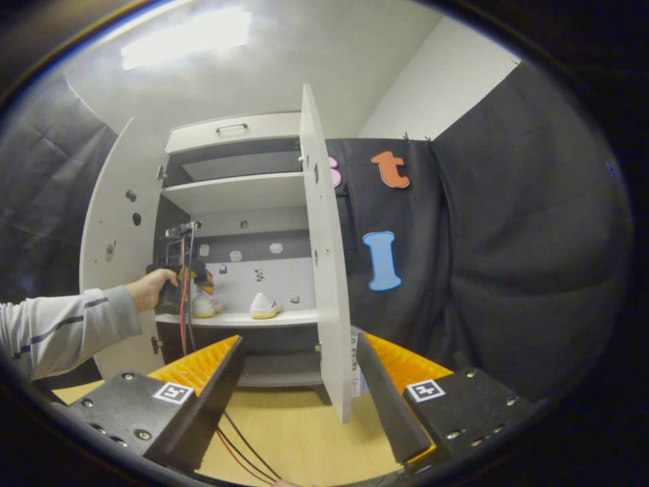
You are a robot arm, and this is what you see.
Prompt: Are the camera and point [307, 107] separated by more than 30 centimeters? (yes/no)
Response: Yes

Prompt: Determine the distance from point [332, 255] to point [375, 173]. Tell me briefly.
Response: Best guess: 103.9 centimeters.

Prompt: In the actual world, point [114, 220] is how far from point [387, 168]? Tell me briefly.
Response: Just about 128.1 centimeters.

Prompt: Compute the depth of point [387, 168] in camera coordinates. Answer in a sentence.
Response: That's 117.4 centimeters.

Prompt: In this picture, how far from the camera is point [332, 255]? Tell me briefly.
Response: 29.0 centimeters from the camera.

